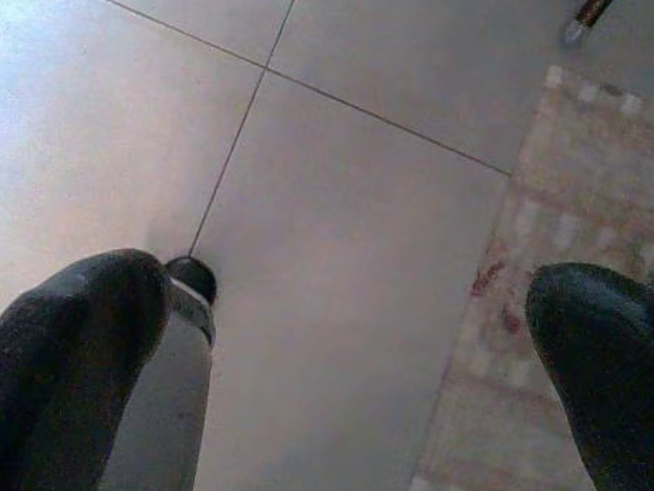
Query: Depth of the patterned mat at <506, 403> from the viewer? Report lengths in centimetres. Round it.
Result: I'd say 69 cm.
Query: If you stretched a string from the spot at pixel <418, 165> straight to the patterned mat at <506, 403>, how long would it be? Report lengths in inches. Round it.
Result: approx 12 in
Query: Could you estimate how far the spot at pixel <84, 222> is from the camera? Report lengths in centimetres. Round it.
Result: 59 cm, roughly.
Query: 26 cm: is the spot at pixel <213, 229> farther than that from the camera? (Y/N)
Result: Y.
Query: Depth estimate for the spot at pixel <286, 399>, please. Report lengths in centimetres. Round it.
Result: 64 cm or so.
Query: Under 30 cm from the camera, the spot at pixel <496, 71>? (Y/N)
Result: N.
